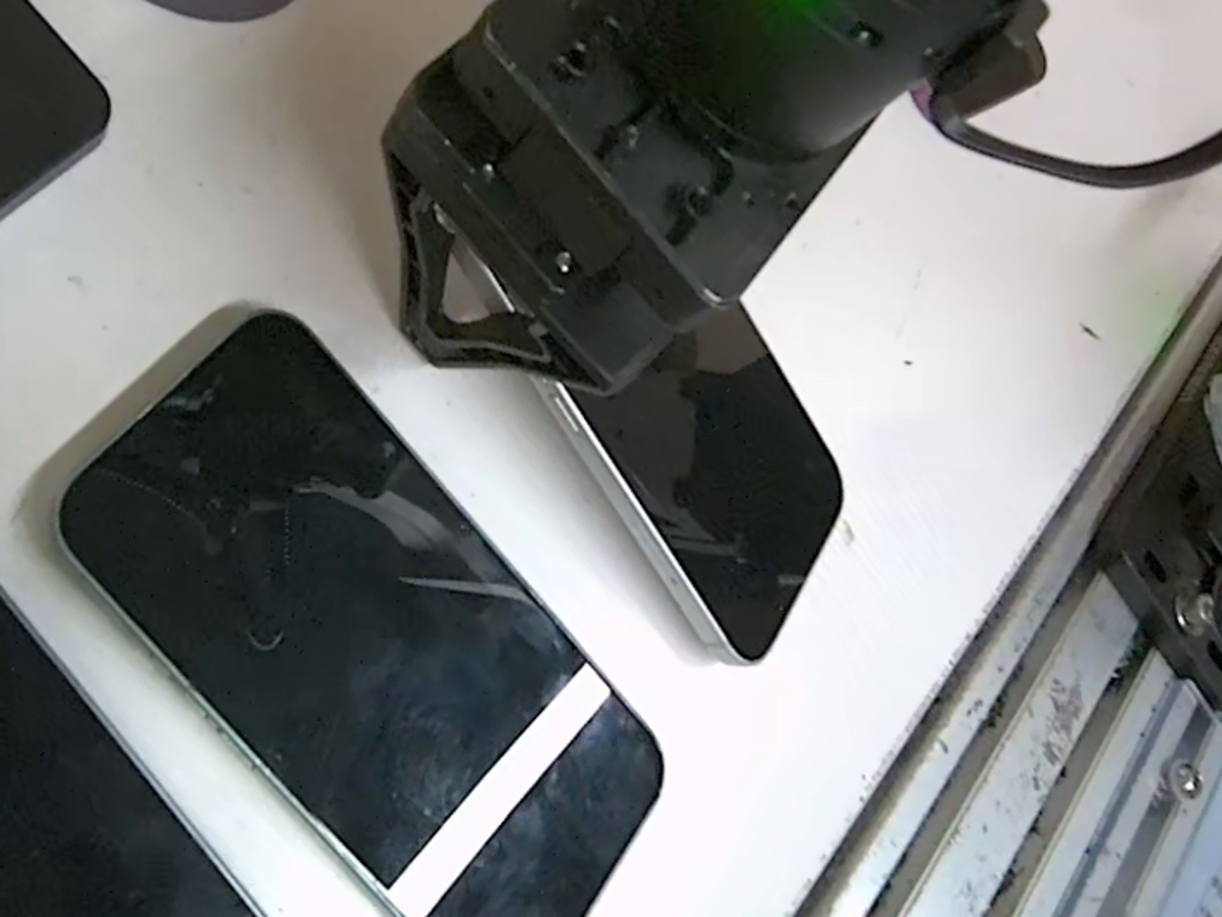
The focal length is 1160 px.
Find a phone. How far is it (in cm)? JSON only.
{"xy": [255, 524], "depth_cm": 25.3}
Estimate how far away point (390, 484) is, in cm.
27.0
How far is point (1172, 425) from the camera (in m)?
0.413
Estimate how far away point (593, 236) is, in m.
0.209
